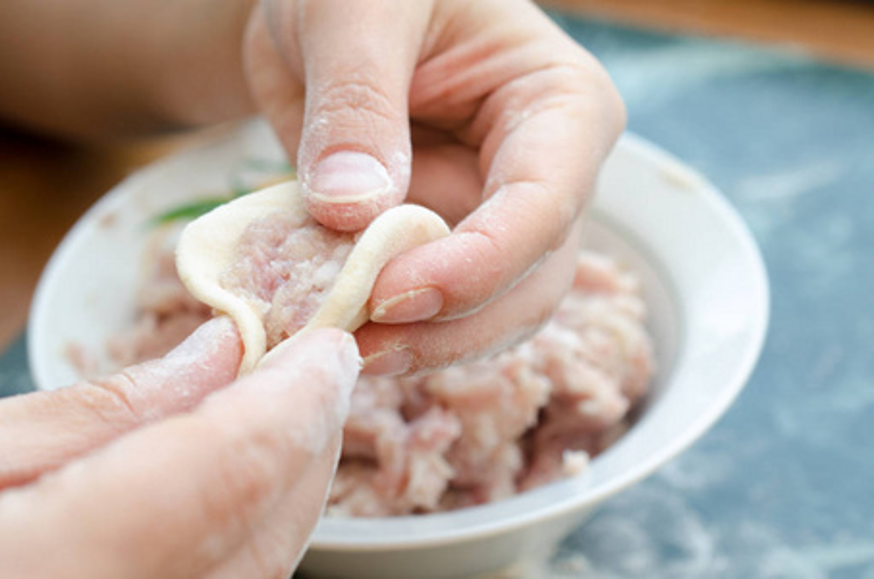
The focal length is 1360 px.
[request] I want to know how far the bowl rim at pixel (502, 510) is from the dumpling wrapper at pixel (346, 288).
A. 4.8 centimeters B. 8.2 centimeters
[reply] B
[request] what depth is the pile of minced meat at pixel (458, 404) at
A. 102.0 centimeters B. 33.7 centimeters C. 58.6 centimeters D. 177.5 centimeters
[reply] B
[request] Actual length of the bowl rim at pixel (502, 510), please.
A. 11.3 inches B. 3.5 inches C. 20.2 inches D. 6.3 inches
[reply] D
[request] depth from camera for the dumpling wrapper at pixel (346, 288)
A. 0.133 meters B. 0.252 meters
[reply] B
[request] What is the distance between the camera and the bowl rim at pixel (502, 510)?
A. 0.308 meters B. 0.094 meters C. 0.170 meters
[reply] A
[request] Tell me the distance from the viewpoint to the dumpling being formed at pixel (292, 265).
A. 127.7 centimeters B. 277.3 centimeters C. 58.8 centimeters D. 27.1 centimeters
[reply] D
